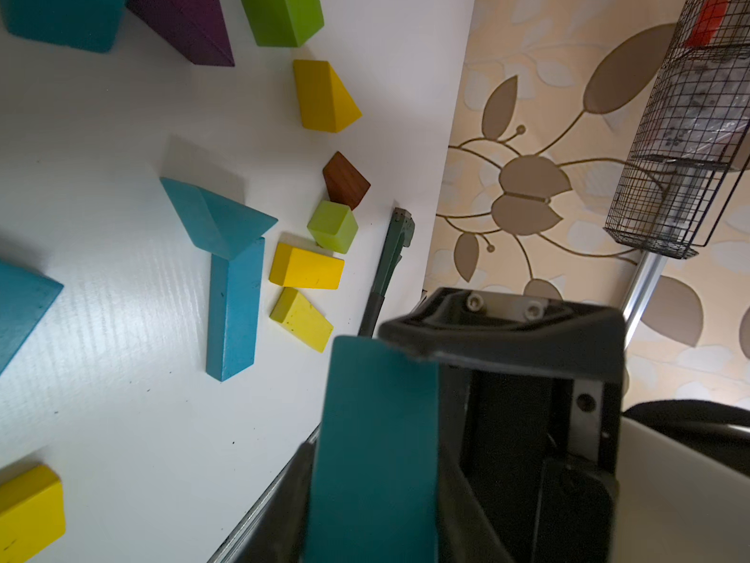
Please estimate the fingertips' distance from the teal wedge. Tell me briefly.
About 12.6 centimeters from the teal wedge.
Please estimate the fingertips' distance from the green cube. Tell me briefly.
About 19.9 centimeters from the green cube.
Please estimate the fingertips' distance from the brown block. Tell me briefly.
About 23.0 centimeters from the brown block.
